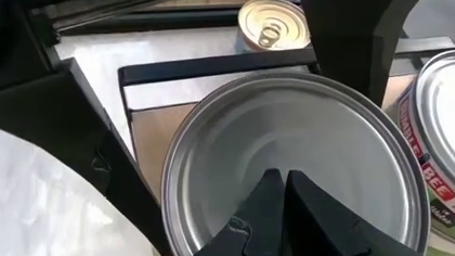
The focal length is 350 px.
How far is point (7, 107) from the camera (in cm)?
7.2
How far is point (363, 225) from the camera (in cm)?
7.2
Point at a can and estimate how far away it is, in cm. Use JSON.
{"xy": [284, 122], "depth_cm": 11.6}
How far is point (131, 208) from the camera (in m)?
0.10
